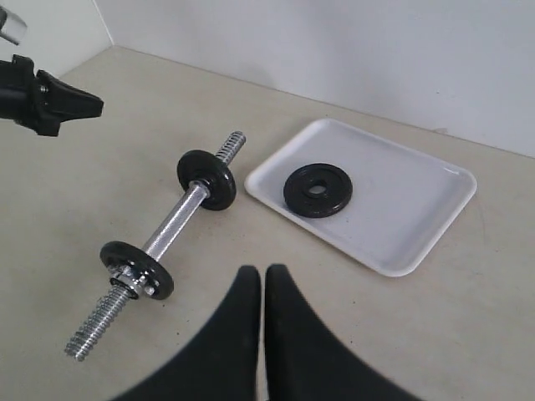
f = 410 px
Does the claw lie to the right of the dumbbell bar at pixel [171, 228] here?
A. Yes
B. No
A
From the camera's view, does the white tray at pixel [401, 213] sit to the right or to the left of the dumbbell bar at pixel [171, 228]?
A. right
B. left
A
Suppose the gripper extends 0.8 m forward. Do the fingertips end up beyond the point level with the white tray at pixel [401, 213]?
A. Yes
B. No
A
